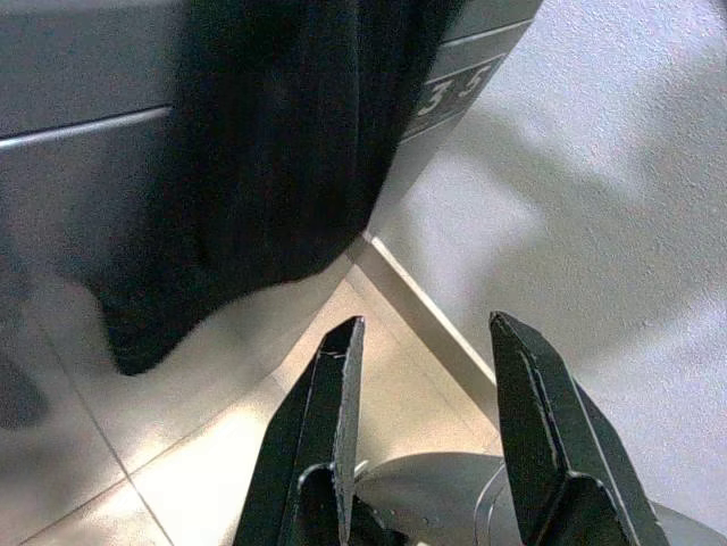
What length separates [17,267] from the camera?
0.491 ft

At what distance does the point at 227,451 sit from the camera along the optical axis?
0.672 meters

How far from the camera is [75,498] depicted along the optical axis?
1.745ft

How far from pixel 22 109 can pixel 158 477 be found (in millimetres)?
645

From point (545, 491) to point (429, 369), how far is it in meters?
0.797

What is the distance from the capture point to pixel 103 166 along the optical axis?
5.44 inches

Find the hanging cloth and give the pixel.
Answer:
(260, 171)

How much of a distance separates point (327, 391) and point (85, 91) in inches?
3.90

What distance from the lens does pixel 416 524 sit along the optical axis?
38.9 cm

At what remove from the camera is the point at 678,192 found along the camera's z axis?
1.708 feet

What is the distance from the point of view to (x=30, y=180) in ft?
0.413

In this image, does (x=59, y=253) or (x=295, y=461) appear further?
(x=59, y=253)

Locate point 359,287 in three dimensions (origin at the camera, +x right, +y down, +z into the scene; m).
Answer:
(-0.009, 0.030, 0.873)

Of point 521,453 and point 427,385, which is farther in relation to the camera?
point 427,385

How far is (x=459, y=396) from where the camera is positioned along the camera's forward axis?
2.792ft

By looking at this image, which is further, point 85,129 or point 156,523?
point 156,523

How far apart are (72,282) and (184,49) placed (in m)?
0.102

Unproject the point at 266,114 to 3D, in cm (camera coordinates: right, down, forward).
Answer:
(-3.4, -5.5, 15.9)
